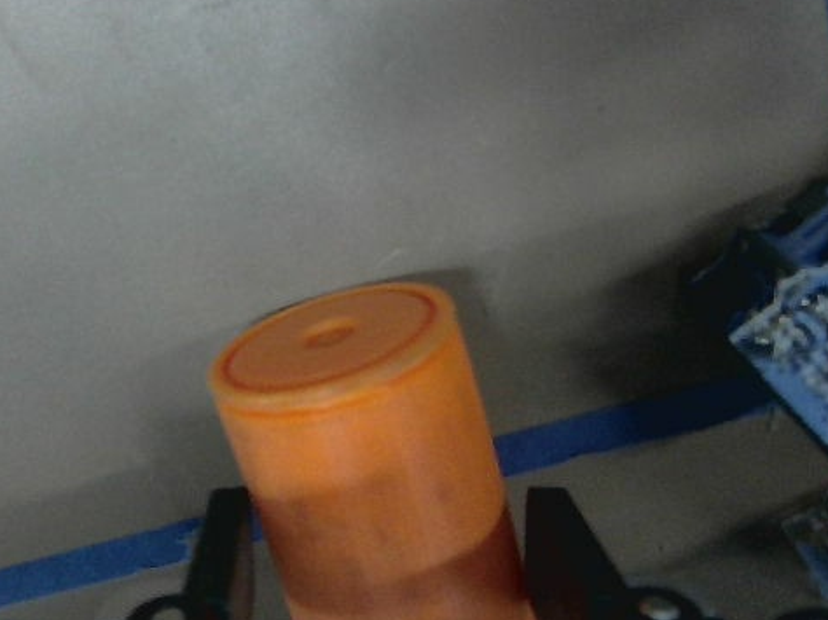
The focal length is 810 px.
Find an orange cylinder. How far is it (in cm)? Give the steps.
Location: (346, 397)
Opposite edges: (264, 525), (495, 457)
Size in pixels = sqrt((495 - 264)**2 + (525 - 457)**2) = 241 px
Physical size ~ 4.0 cm
Distance from the camera = focal length * physical size / size in pixels = 810 * 4.0 / 241 = 13.4 cm
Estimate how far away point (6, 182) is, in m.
0.165
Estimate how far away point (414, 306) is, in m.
0.140
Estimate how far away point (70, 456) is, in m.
0.182
